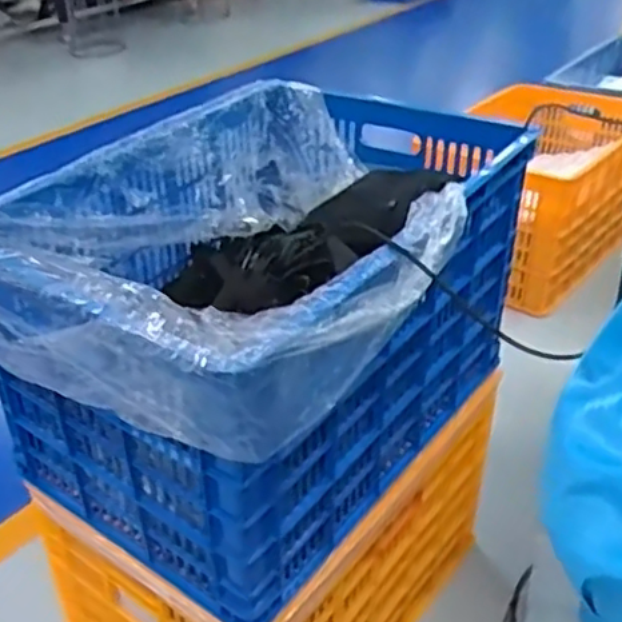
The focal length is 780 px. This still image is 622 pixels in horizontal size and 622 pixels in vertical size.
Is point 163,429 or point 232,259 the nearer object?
point 163,429

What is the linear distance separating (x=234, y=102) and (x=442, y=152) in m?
0.33

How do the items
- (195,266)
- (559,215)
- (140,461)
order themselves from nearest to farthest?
1. (140,461)
2. (195,266)
3. (559,215)

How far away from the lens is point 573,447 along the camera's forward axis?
0.42 meters

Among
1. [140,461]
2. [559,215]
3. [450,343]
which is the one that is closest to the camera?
[140,461]

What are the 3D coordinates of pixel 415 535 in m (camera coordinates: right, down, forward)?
(0.162, 0.351, 1.233)

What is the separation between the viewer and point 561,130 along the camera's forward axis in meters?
2.36

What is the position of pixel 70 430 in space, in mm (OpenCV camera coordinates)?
(-301, 149, 946)

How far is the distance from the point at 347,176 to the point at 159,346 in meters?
0.69

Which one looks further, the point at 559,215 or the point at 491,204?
the point at 559,215

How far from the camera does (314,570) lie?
960 mm

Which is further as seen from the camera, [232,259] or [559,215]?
[559,215]

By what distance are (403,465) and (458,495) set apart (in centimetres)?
25.0

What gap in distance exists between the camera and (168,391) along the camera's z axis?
27.85 inches

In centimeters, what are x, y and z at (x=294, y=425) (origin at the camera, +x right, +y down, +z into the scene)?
(-1.6, 10.8, 73.7)

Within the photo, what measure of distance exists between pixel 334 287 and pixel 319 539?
14.55 inches

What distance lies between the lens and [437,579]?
1.39m

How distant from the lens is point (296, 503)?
870mm

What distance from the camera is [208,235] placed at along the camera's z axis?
3.963 feet

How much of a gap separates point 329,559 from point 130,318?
448mm

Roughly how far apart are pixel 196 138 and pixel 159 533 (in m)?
0.58

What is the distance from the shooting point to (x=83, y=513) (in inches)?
39.92

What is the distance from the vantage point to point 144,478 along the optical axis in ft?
2.85
